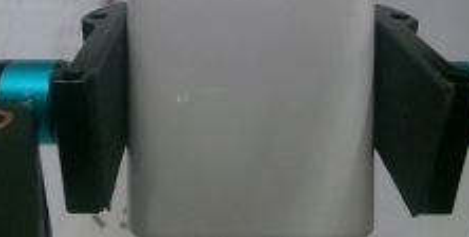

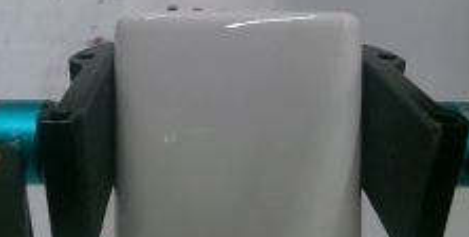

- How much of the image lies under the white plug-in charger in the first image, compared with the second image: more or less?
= more
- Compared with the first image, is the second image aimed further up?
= yes
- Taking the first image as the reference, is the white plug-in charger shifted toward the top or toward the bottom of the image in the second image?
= toward the bottom
